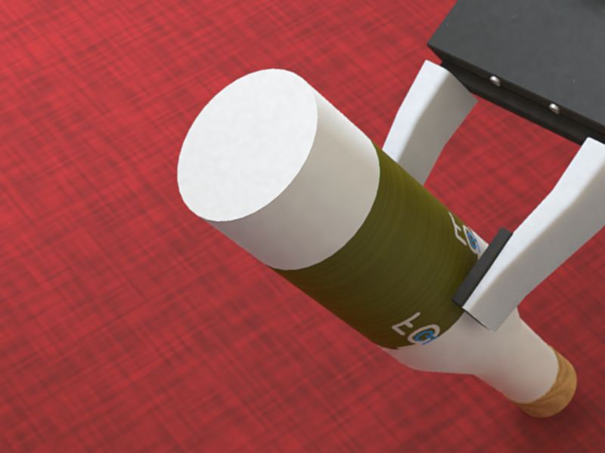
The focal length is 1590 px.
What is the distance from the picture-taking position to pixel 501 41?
64.6 cm

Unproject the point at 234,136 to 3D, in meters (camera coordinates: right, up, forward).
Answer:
(-0.024, 0.032, 0.559)

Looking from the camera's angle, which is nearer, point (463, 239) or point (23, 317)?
point (463, 239)

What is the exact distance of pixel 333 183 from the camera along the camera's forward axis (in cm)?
54.5

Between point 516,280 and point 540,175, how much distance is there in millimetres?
218

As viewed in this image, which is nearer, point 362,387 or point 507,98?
point 507,98

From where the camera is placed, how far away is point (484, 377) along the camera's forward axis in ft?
2.214

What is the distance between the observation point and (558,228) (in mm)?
597

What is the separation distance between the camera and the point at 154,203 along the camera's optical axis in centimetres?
81.1

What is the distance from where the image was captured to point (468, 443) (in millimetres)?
711

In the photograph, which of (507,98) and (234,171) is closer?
(234,171)

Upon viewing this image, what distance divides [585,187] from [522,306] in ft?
0.576

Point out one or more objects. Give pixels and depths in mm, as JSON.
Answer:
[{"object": "bottle", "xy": [355, 235], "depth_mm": 561}]

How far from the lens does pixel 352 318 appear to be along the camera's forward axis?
1.980 feet

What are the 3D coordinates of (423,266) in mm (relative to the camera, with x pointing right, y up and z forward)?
(45, -15, 589)

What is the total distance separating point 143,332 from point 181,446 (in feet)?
0.222

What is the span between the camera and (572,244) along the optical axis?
606 mm

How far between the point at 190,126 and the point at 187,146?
0.905 ft
